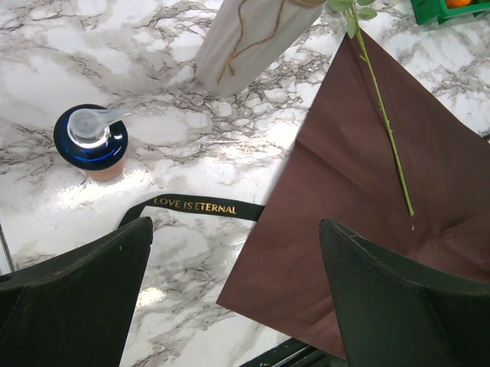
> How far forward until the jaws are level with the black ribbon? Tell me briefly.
Around 16.5 cm forward.
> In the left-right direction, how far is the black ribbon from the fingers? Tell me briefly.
From here, 4.9 cm left.
